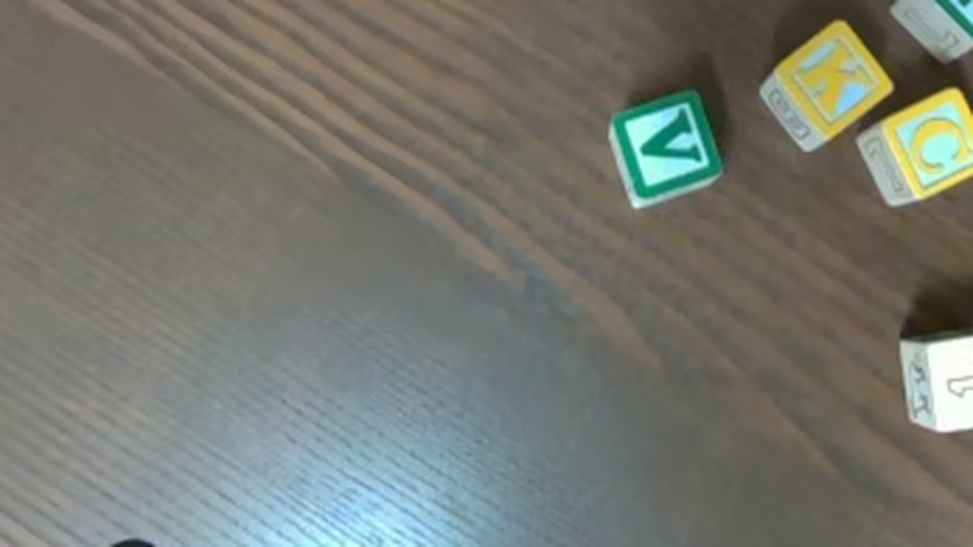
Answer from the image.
If this photo were flipped top-to-bottom, would the white cube near (960, 368) be to the right or left of the green-marked cube near (665, 152)?
Answer:
right
If this photo were rotated 90 degrees counterclockwise, would the white cube near (960, 368) end up nearer the top or bottom?
Answer:
top
